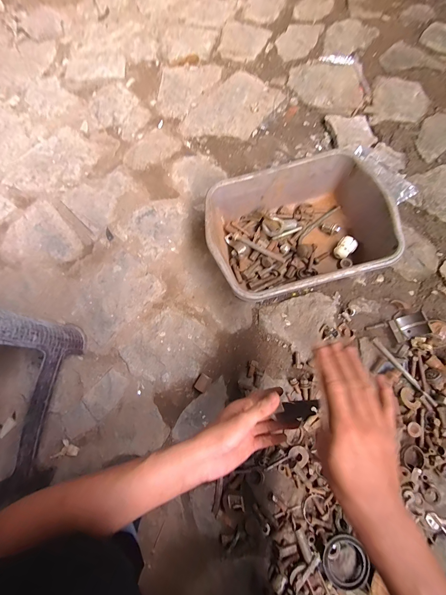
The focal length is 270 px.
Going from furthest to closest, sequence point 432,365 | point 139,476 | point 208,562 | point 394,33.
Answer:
point 394,33
point 432,365
point 208,562
point 139,476

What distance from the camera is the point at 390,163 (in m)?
0.669

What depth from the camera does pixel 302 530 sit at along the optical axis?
467mm

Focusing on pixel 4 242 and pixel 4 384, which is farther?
pixel 4 242

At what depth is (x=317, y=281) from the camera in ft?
1.582

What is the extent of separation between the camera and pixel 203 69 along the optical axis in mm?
821

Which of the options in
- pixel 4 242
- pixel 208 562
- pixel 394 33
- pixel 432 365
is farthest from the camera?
pixel 394 33

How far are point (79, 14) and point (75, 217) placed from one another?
82.5cm

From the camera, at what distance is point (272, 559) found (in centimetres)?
45.8

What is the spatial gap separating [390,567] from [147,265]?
1.954 feet

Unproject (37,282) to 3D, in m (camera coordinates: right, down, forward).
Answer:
(-0.435, -0.035, 0.642)

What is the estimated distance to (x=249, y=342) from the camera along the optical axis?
57.7 cm

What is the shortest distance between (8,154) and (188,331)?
2.404 ft

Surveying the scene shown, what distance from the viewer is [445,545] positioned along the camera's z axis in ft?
1.466

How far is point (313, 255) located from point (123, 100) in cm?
71.9

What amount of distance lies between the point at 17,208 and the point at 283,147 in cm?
70.9

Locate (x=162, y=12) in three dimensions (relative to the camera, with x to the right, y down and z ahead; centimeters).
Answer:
(-19.9, -94.8, 91.1)

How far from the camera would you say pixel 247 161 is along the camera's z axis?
719mm

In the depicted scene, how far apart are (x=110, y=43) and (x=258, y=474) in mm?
1270

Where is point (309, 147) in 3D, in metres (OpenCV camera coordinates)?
(0.228, -0.396, 0.723)

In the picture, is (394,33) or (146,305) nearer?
(146,305)

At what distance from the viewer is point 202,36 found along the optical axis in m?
0.859

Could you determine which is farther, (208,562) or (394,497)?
(208,562)
